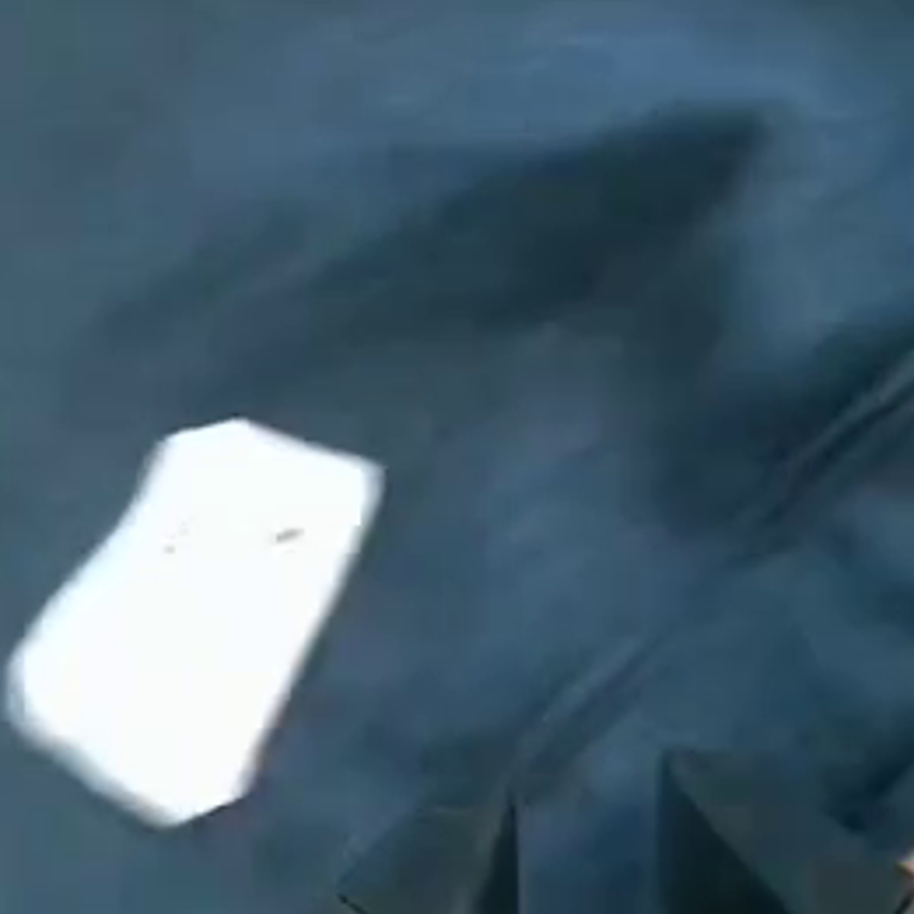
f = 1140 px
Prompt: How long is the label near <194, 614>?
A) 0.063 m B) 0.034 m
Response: A

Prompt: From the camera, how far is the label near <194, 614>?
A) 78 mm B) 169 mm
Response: B

